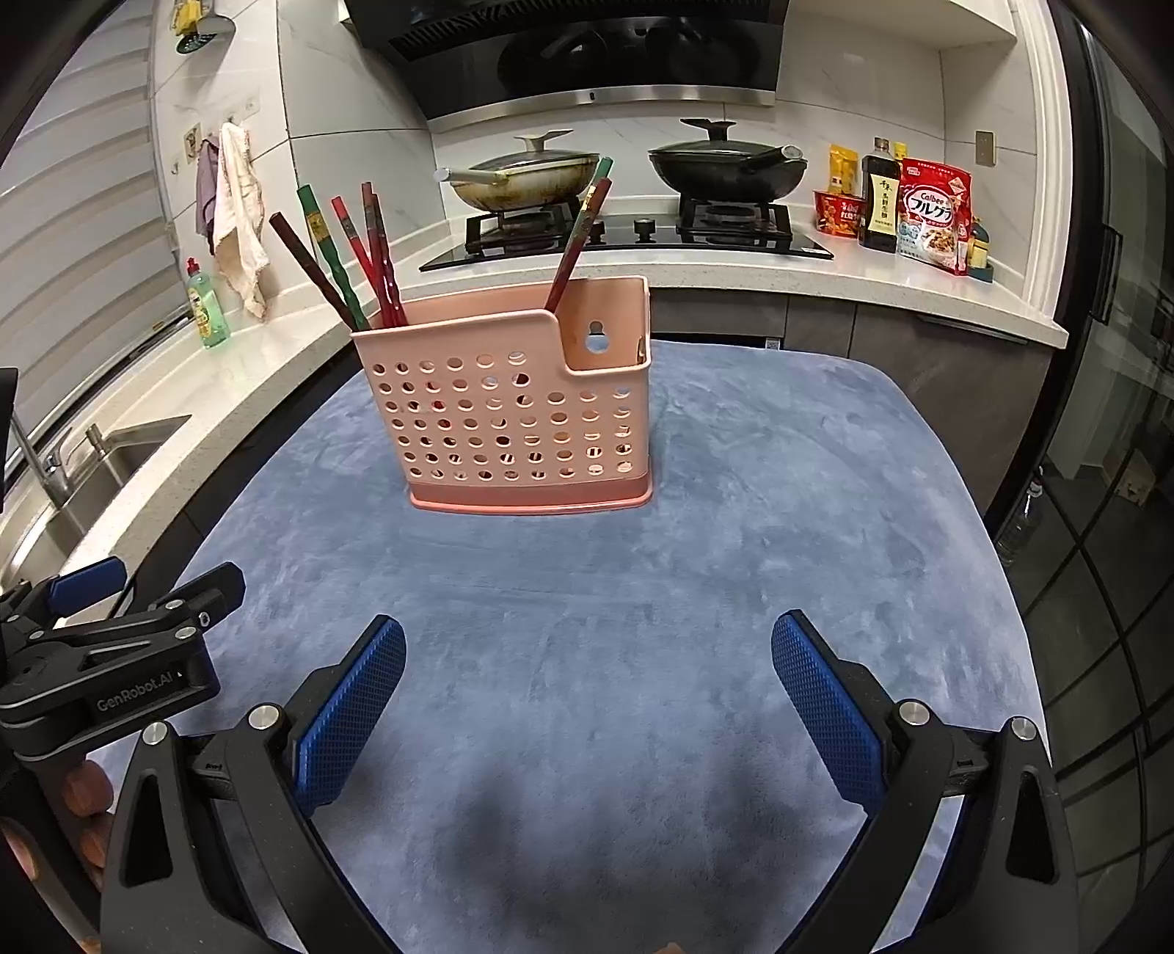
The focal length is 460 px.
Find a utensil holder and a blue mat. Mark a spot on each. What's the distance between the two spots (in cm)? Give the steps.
Utensil holder: at (514, 411), depth ~ 27.0 cm
Blue mat: at (661, 587), depth ~ 26.7 cm
Offset across the image ~ 13.8 cm
Depth offset = 27.0 - 26.7 = 0.3 cm
Straight-line distance = sqrt(offset across the image**2 + depth offset**2) = sqrt(13.8**2 + 0.3**2) = 13.8 cm
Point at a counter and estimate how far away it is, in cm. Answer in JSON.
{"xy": [917, 287], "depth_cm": 54.1}
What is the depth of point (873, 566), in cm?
25.7
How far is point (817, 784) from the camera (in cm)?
16.7
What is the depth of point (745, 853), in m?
0.148
